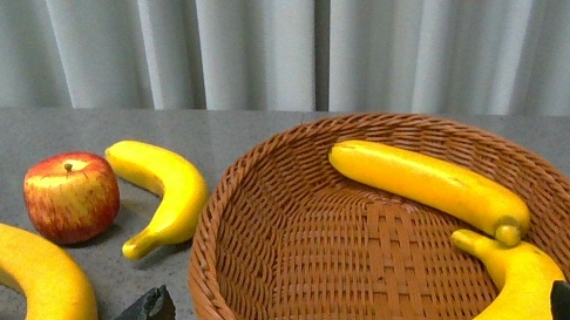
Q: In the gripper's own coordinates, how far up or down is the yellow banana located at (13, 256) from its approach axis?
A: Move 4.9 in down.
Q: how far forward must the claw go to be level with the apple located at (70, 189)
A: 9.1 in or so.
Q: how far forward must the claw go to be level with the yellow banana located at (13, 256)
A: 6.9 in or so.
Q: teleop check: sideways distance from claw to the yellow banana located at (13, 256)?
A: My estimate is 8.3 in to the left.
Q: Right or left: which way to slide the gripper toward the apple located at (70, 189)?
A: The apple located at (70, 189)? left.
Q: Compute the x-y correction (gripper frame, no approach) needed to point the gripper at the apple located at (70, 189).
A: Move the gripper 7.5 in to the left and 4.1 in down.
